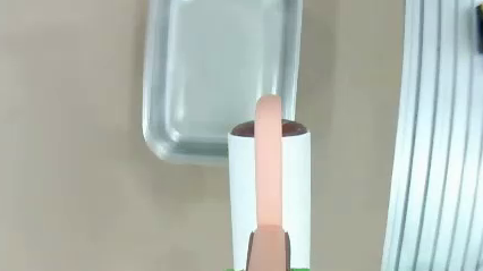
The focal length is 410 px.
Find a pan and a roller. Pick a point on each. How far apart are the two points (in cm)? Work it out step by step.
Pan: pixel (221, 47), depth ≈ 34.1 cm
Roller: pixel (271, 184), depth ≈ 17.6 cm
Gap in the image plane ≈ 12.4 cm
Depth gap = 34.1 − 17.6 = 16.5 cm
Total distance = √(gap in the image plane² + depth gap²) = √(12.4² + 16.5²) = 20.6 cm
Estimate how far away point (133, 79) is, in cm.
38.2
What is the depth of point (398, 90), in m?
0.400
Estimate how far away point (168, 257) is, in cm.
41.7
